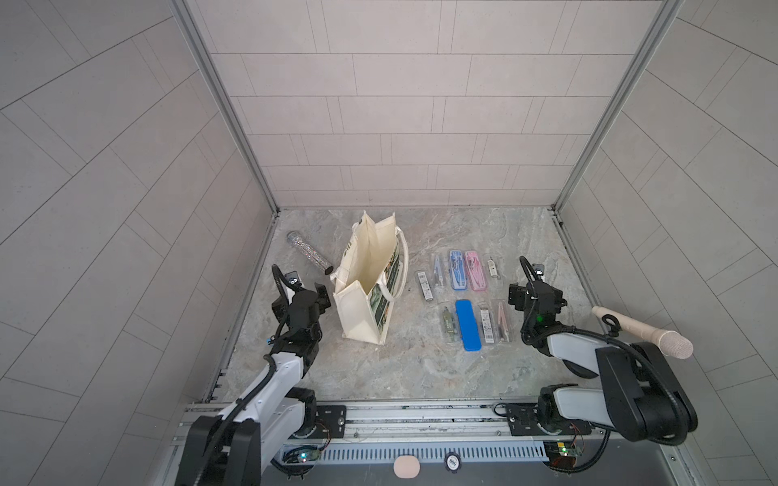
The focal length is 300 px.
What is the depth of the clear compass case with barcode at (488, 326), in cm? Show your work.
Endpoints: (488, 307), (488, 345)
Physical span ≈ 10.9 cm
Span in pixels = 345 − 307 = 38 px
Distance from the camera = focal length × physical span ÷ span in pixels = 300 × 10.9 ÷ 38 = 86.1 cm
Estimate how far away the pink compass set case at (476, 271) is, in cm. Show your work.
Endpoints: (471, 251), (480, 291)
Physical span ≈ 14.6 cm
Span in pixels = √((480 − 471)² + (291 − 251)²) = 41 px
Distance from the camera = focal length × physical span ÷ span in pixels = 300 × 14.6 ÷ 41 = 106.8 cm
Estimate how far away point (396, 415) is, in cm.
75.3
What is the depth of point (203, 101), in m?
0.831
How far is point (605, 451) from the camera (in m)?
0.681
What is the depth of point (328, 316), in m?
0.915
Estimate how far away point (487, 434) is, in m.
0.727
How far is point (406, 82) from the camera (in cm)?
87.5
